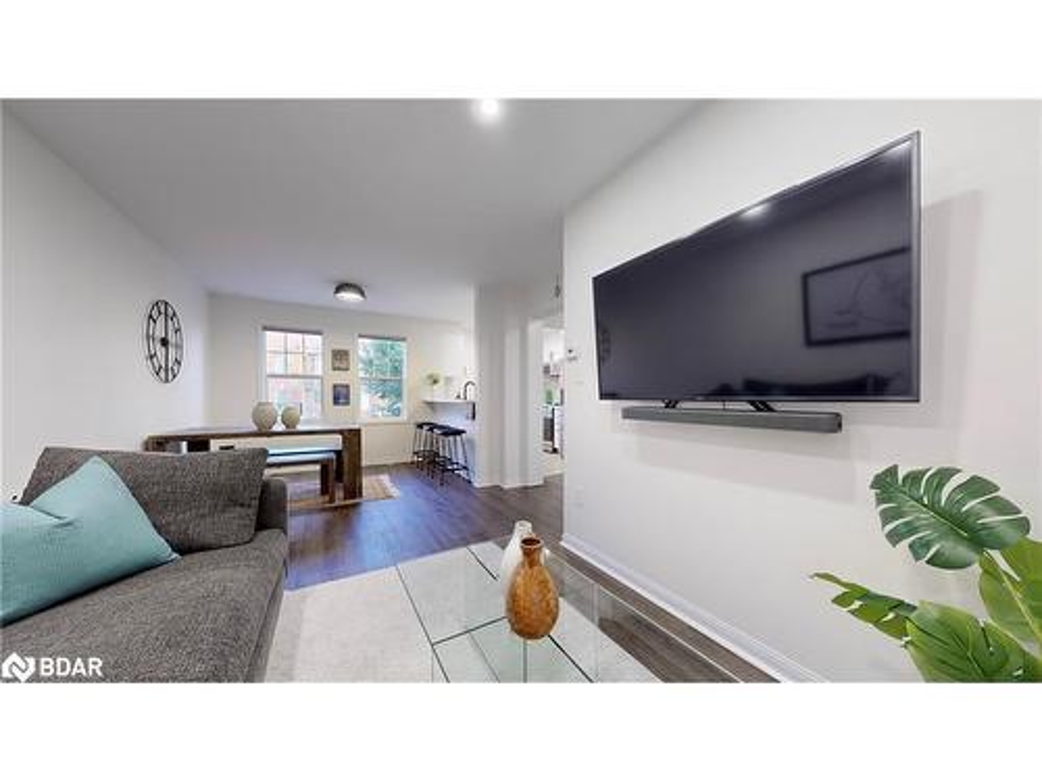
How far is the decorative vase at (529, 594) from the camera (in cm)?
102.3
